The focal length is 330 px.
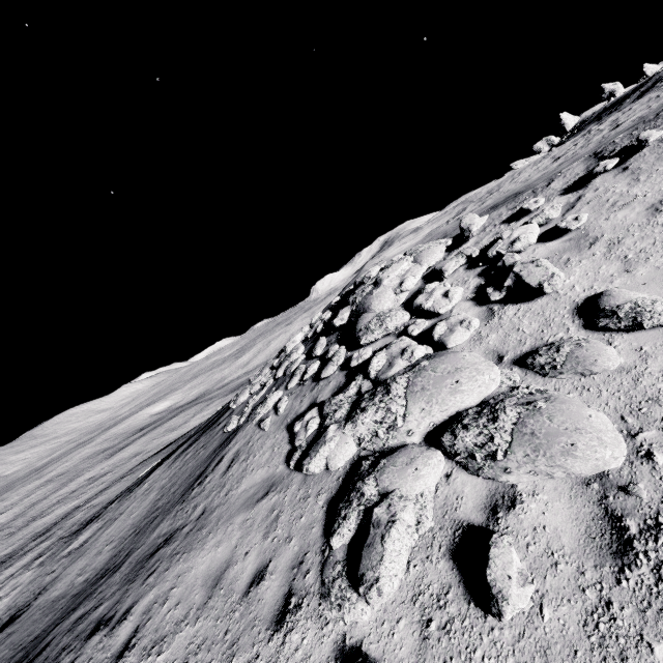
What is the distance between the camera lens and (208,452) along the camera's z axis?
13625 millimetres

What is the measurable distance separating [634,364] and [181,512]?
11.2 metres

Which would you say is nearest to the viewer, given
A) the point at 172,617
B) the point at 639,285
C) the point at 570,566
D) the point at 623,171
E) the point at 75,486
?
the point at 570,566

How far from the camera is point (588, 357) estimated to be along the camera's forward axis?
14.1 ft

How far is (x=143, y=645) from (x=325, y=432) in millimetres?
4912

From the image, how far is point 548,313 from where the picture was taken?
18.2ft

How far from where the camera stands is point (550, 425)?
3.84 metres

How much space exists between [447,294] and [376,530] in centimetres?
523

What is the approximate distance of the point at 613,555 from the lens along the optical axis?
291 centimetres

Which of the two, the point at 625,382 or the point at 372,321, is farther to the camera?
the point at 372,321

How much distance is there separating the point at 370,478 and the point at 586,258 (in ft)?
17.9

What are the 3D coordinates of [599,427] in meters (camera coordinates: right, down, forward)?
(2.87, 1.03, 3.55)

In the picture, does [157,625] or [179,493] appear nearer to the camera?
[157,625]

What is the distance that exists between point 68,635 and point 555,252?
14519 mm

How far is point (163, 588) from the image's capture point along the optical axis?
6.94m

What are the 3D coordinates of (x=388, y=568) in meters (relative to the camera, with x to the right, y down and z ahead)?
(0.67, 2.74, 3.84)

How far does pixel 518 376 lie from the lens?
4918mm

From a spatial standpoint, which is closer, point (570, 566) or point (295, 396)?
point (570, 566)

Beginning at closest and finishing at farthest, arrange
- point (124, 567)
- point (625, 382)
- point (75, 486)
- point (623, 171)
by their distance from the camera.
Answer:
point (625, 382)
point (623, 171)
point (124, 567)
point (75, 486)

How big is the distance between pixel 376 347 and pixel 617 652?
658cm

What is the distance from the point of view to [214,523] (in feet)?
25.5

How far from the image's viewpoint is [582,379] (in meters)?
4.30

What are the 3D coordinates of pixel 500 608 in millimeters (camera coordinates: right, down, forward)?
(1538, 2516, 3010)
